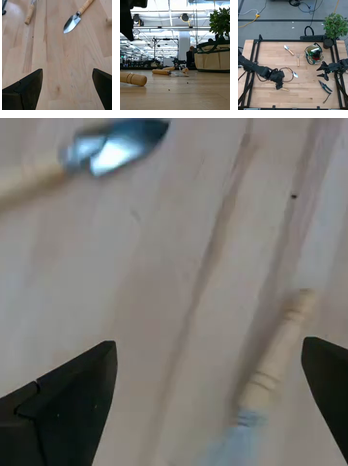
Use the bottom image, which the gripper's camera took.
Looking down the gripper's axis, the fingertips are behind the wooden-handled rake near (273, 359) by 8.3 centimeters.
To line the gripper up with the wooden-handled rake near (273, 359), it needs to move 5.2 centimeters to the right.
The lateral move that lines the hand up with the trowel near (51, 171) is 9.8 centimeters to the left.
